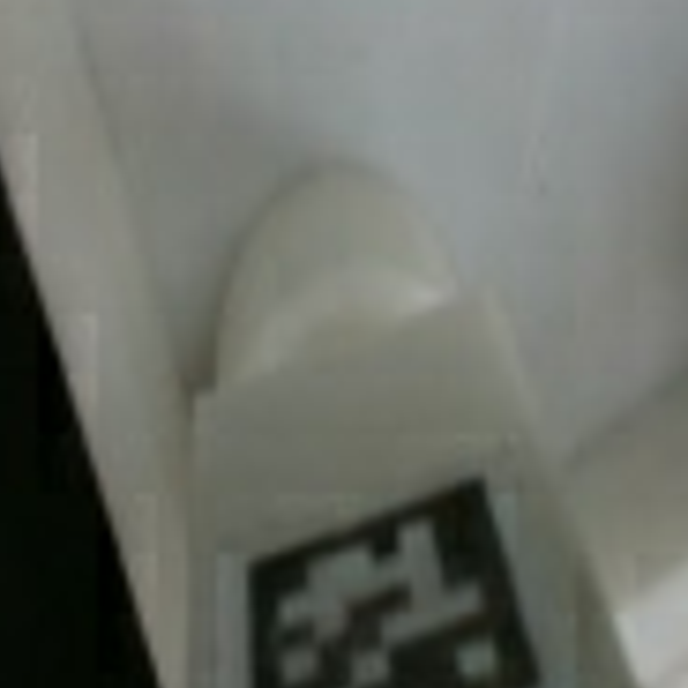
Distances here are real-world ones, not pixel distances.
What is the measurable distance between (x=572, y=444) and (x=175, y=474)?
2.18 inches

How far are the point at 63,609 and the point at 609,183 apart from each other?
0.260 ft

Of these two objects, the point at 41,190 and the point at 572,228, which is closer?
the point at 41,190

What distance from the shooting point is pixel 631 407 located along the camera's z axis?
15.8cm

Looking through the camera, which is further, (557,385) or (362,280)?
(557,385)

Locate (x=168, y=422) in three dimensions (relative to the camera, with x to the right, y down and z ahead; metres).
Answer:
(-0.021, 0.005, 0.139)

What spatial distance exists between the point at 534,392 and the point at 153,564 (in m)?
0.055

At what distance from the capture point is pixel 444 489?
9.8 centimetres

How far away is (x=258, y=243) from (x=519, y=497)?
0.057 metres

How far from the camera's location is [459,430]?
0.339 feet

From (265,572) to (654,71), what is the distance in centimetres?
7.7

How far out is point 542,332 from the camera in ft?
0.510

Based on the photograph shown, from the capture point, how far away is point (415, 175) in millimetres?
150

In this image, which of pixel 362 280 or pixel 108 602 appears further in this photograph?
pixel 108 602

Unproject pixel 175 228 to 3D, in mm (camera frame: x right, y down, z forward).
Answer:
(-21, -8, 148)

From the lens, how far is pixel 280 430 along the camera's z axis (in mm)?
110

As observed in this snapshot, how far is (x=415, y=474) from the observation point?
0.330ft

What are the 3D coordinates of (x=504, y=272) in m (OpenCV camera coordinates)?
(0.021, -0.005, 0.154)

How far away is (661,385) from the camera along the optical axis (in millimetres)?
158

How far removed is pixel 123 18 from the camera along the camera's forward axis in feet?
0.471
